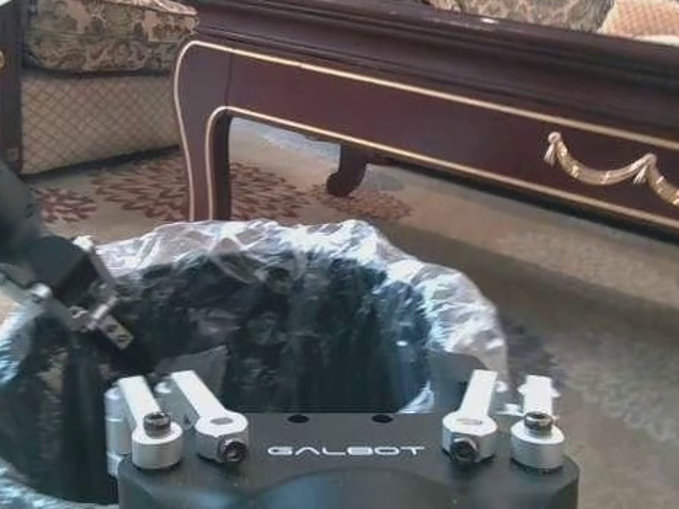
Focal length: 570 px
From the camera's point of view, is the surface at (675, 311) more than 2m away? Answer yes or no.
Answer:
no
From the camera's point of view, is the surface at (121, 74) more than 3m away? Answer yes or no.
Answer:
no
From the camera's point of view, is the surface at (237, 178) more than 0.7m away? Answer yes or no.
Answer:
yes
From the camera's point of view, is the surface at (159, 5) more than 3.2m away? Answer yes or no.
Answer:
no
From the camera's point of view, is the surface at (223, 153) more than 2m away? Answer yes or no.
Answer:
no
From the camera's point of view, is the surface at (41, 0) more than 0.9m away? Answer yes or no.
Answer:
yes
